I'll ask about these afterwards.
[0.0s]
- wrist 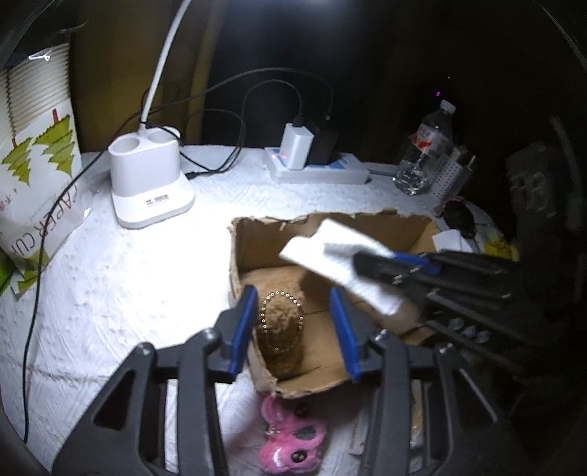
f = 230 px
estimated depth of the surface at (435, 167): 455 mm
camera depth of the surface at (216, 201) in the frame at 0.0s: 270 mm
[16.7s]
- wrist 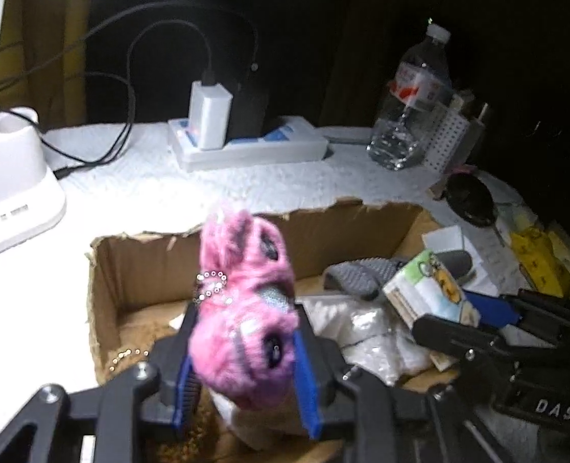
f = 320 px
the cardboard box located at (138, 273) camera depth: 161 mm
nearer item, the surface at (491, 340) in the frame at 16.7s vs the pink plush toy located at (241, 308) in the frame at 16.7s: the pink plush toy located at (241, 308) in the frame at 16.7s
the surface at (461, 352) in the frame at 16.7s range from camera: 134 mm
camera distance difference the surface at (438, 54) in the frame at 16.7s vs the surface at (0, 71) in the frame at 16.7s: 115 mm
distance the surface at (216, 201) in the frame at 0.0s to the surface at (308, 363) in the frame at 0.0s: 213 mm
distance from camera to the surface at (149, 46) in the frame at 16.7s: 365 mm
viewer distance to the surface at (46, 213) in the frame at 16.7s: 198 mm
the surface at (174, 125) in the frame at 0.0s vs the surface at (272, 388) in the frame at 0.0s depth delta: 292 mm
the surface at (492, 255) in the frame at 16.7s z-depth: 380 mm
